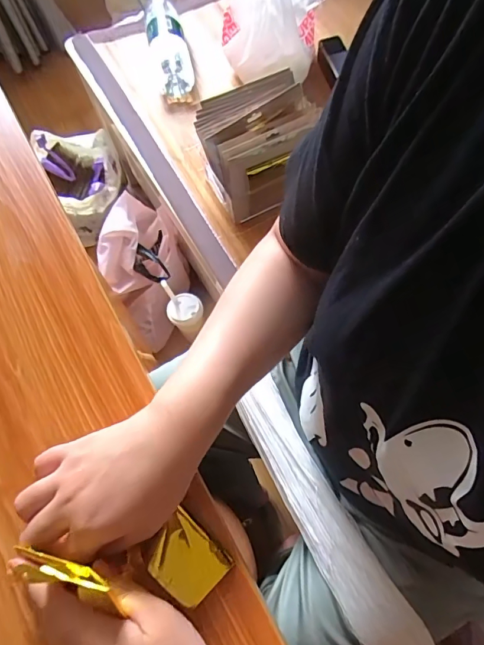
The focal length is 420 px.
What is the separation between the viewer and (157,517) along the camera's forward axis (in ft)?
0.983

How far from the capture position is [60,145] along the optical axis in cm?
125.0

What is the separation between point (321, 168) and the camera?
1.032 ft

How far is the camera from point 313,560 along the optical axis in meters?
0.514

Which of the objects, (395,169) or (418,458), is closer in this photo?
(395,169)

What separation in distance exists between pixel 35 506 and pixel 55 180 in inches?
45.81

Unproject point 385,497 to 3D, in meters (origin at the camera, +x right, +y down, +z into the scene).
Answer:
(0.139, 0.169, 0.391)

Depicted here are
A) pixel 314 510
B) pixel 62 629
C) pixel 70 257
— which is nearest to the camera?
pixel 62 629

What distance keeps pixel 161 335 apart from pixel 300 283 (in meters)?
0.792

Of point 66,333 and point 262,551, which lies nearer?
point 66,333

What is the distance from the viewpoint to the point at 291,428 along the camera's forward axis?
1.804 ft

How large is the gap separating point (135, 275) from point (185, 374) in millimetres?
802

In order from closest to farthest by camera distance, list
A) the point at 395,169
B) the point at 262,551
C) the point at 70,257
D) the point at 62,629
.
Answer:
the point at 395,169 → the point at 62,629 → the point at 70,257 → the point at 262,551

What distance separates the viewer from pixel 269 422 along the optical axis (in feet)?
1.826

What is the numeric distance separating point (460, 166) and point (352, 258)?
0.092 m

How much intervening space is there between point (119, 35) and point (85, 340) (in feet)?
3.184

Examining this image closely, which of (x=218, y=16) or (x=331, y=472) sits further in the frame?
(x=218, y=16)

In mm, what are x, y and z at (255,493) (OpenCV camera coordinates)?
(32, 411, 990)

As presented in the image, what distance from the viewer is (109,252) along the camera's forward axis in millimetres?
1087

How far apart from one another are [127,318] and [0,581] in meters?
0.824

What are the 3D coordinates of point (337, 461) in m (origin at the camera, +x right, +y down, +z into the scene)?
(0.103, 0.150, 0.440)

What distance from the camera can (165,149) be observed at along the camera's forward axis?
3.124 feet

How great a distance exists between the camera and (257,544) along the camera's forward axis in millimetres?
980
